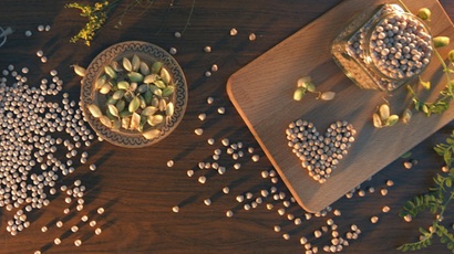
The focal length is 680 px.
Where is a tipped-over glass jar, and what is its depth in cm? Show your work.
Position in the image: (383, 48)
Endpoints: (334, 59), (431, 38)
Apparent size = √((431 − 334)² + (59 − 38)²) = 99 px
Actual size ≈ 11.2 cm
Depth = focal length × actual size / apparent size = 680 × 11.2 / 99 = 76.9 cm
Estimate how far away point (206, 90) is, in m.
0.842
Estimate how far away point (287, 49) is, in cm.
83.3
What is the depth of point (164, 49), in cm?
83.9
